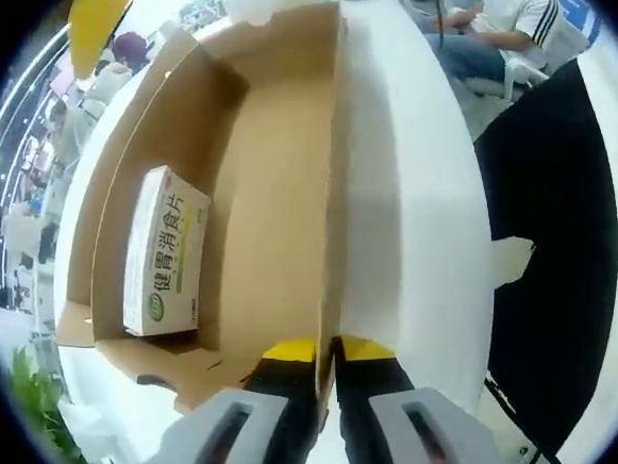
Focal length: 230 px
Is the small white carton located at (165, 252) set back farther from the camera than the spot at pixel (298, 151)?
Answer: No.
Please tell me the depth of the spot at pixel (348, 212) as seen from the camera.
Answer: Approximately 0.160 metres.
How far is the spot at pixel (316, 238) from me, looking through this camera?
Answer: Approximately 0.156 metres.
